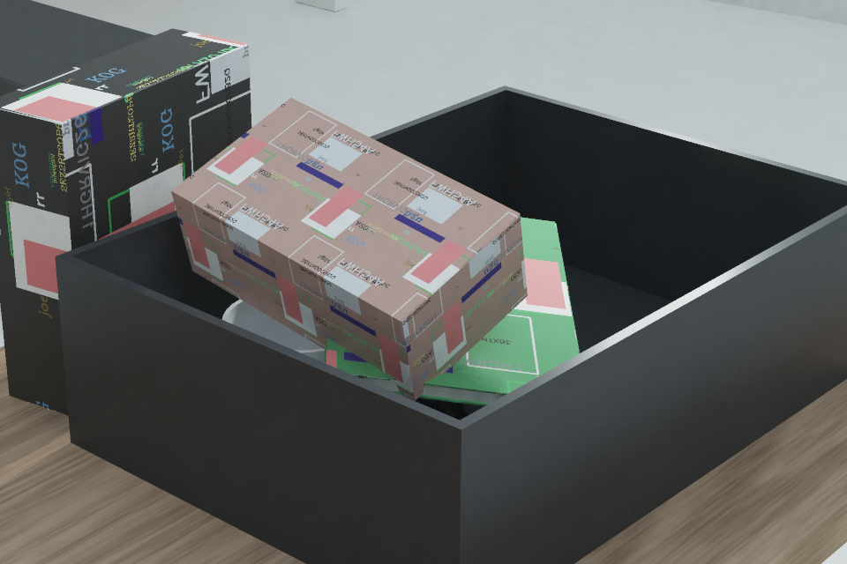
Say the depth of the box at x=353, y=243. No need to be exact. Tell me briefly.
Answer: I'd say 101 cm.
How far away from the viewer does the point at x=24, y=224 sit? No need to be exact. Tell me briefly.
Answer: Approximately 111 cm.
Guess how far the point at x=207, y=447 is from the lens. No need to be exact. Tell me briefly.
Answer: 103 cm from the camera.
quick q: the point at x=713, y=238 under 300 cm from the cam?
Answer: yes
Estimate the camera's range to the point at x=498, y=223. No need to be exact. Tell me briefly.
Answer: I'd say 101 cm.
